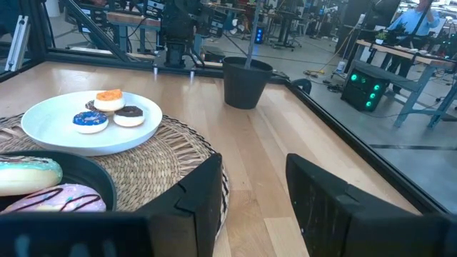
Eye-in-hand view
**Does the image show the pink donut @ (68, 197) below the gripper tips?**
yes

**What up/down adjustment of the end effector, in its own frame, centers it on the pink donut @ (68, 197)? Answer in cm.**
7.6 cm down

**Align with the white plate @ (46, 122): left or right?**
left

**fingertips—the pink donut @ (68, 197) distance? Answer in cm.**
19.1 cm

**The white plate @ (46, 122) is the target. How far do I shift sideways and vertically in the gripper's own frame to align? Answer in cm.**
29.4 cm to the left, 6.0 cm down

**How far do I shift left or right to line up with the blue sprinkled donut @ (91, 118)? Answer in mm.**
224 mm to the left

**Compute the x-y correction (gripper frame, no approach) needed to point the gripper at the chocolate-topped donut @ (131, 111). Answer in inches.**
7.0 in to the left, 2.2 in down

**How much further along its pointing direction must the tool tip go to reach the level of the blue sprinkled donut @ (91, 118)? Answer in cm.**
24.5 cm

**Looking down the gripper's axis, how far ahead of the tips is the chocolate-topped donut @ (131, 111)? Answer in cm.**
28.9 cm

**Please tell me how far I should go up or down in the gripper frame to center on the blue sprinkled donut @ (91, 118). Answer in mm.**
54 mm down

